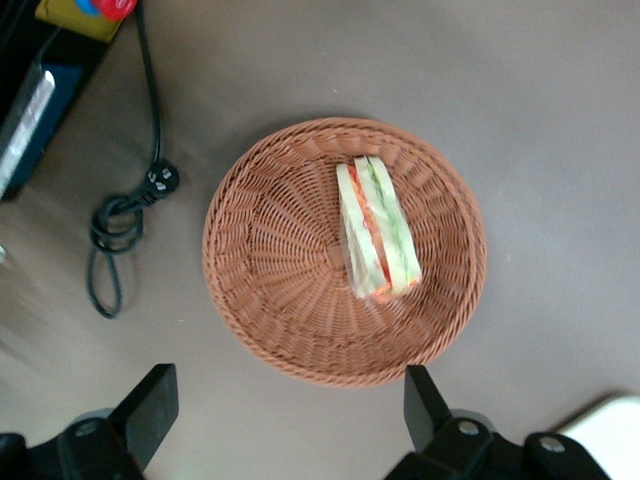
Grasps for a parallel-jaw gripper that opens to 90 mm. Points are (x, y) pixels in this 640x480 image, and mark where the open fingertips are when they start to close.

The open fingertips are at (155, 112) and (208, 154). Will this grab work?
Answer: No

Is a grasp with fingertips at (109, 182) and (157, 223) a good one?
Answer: Yes

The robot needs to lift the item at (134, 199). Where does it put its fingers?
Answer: [[121, 184], [158, 216]]

